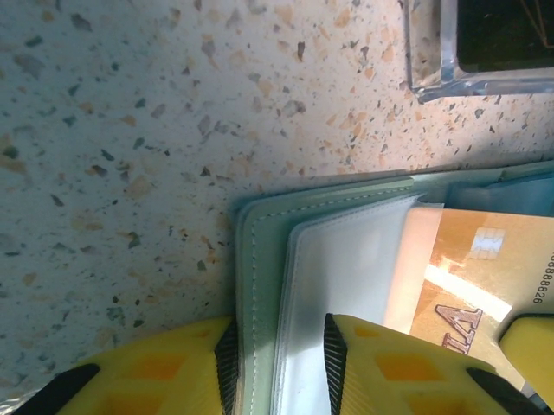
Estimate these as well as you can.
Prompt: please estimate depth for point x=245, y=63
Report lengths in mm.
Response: 67 millimetres

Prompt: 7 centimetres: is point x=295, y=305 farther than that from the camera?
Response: Yes

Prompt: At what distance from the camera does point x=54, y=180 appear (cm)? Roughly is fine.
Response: 6 centimetres

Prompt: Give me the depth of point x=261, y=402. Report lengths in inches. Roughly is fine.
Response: 4 inches

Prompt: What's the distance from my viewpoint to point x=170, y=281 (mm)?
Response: 77 millimetres

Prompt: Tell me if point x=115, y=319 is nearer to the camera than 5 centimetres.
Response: No

